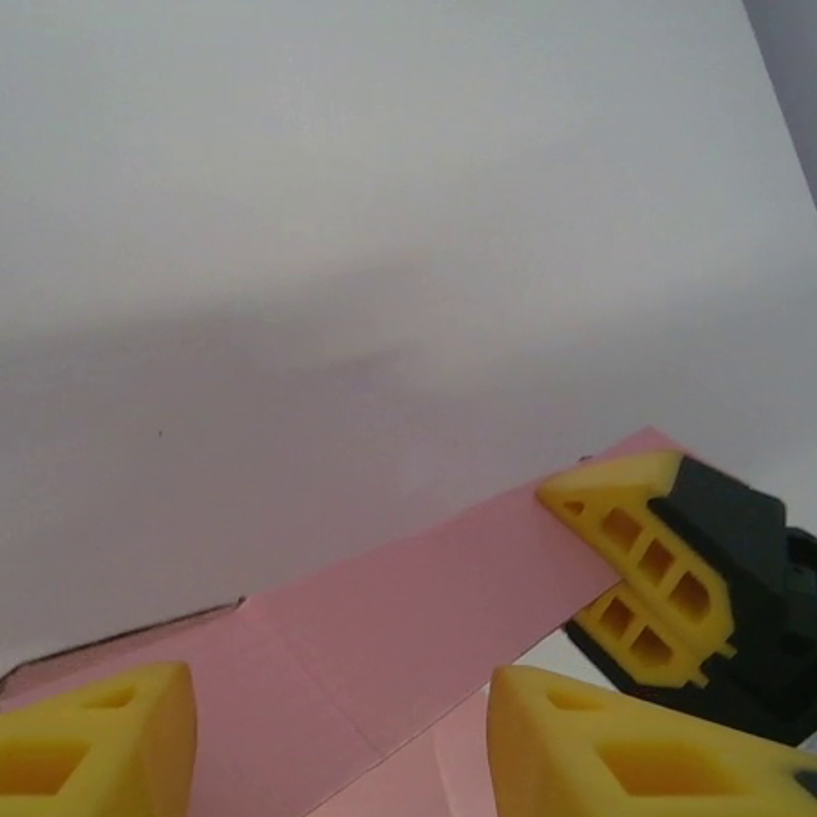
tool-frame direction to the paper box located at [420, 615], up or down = Down
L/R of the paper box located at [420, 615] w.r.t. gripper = Right
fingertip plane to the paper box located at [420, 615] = 6 cm
